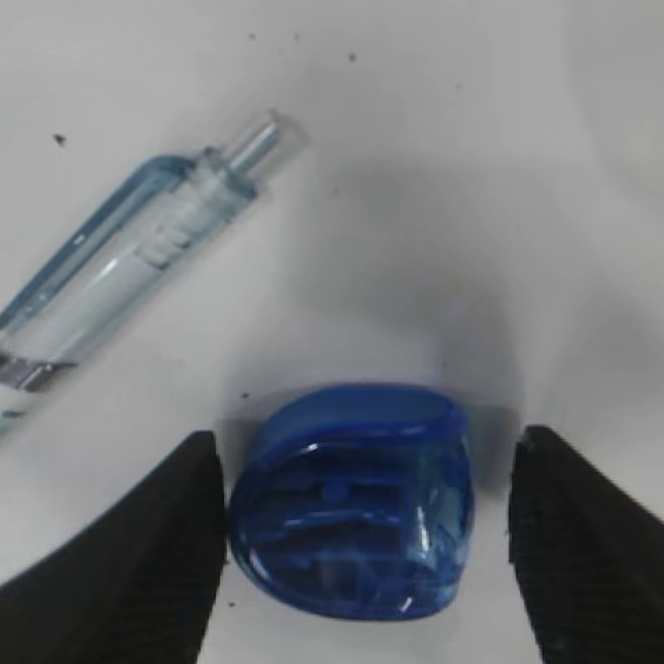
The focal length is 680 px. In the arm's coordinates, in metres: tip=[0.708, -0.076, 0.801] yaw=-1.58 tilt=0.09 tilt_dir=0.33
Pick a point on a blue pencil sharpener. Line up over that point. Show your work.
Blue pencil sharpener: at (353, 511)
Going straight down, the gripper lands at: (362, 447)
Offset right in the picture ≈ -0.001 m
Offset up in the picture ≈ -0.004 m
Picture right, in the arm's axes = (cos(yaw), sin(yaw)) = (cos(-1.58), sin(-1.58)) = (-0.009, -1.000)
Picture up, in the arm's axes = (-sin(yaw), cos(yaw)) = (1.000, -0.009)
Move = offset right × picture right + offset up × picture up = -0.001 × (-0.009, -1.000) + (-0.004) × (1.000, -0.009) = (-0.004, 0.001) m
New position = tip + move = (0.708, -0.076) + (-0.004, 0.001) = (0.704, -0.075) m
Distance to move = √((-0.004)² + 0.001²) = 0.004 m
Already lined up (within 0.02 m)? 0.004 < 0.02, so yes
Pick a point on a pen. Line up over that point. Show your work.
Pen: at (177, 201)
Going straight down, the gripper lands at: (362, 447)
Offset right in the picture ≈ -0.028 m
Offset up in the picture ≈ 0.044 m
Picture right, in the arm's axes = (cos(yaw), sin(yaw)) = (cos(-1.58), sin(-1.58)) = (-0.009, -1.000)
Picture up, in the arm's axes = (-sin(yaw), cos(yaw)) = (1.000, -0.009)
Move = offset right × picture right + offset up × picture up = -0.028 × (-0.009, -1.000) + 0.044 × (1.000, -0.009) = (0.044, 0.028) m
New position = tip + move = (0.708, -0.076) + (0.044, 0.028) = (0.752, -0.048) m
Distance to move = √(0.044² + 0.028²) = 0.052 m
Already lined up (within 0.02 m)? 0.052 ≥ 0.02, so no
